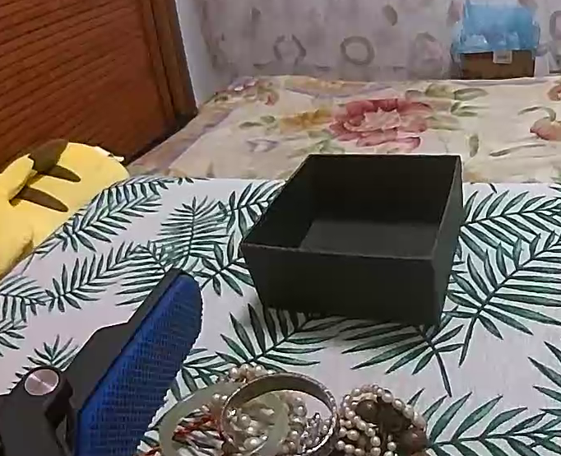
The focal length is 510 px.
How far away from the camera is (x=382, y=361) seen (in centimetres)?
29.8

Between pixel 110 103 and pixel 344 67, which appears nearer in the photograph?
pixel 110 103

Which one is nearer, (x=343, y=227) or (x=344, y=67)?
(x=343, y=227)

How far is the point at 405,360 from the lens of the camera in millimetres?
294

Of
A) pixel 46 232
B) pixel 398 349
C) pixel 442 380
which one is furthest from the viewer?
pixel 46 232

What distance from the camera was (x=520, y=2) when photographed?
1.807 metres

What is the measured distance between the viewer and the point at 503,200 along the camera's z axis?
39.5 centimetres

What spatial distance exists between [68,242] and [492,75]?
1.753 metres

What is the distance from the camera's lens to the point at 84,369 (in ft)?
0.293

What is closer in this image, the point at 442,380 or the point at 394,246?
the point at 442,380

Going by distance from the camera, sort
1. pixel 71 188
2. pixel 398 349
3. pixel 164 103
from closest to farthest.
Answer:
pixel 398 349 < pixel 71 188 < pixel 164 103

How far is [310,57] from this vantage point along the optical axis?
227.3cm

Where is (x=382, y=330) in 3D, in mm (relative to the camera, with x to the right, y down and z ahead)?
(63, 67, 319)

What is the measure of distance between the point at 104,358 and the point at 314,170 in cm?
34.2

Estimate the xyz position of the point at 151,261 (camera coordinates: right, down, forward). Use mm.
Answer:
(-116, 32, 445)

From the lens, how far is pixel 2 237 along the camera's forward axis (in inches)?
26.38

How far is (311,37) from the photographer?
2.220 m

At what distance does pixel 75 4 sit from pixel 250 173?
2.021 ft

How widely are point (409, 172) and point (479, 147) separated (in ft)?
2.566

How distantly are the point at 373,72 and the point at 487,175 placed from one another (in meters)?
1.389

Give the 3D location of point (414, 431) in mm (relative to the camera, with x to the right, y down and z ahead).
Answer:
(61, 105, 237)

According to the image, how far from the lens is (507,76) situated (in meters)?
1.751

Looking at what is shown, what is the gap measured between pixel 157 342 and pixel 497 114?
1271mm
